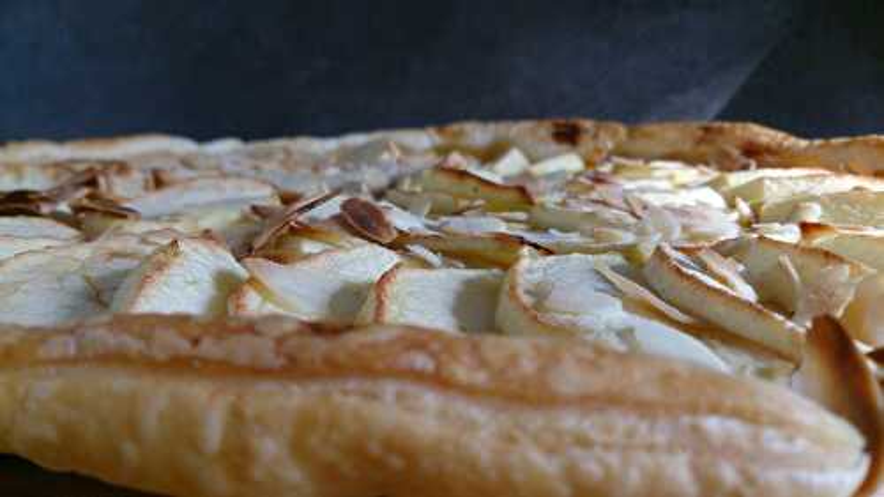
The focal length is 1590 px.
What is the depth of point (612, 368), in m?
0.219
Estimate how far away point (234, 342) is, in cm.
23.0
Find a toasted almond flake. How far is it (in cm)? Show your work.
Pixel: (642, 294)
Edge pixels: (596, 266), (695, 322)
Apparent size = √((695 - 596)² + (322 - 266)²) = 114 px
Actual size ≈ 1.9 cm
Distance from the camera = focal length · actual size / apparent size = 1590 · 1.9 / 114 = 26.5 cm
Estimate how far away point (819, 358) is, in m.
0.229
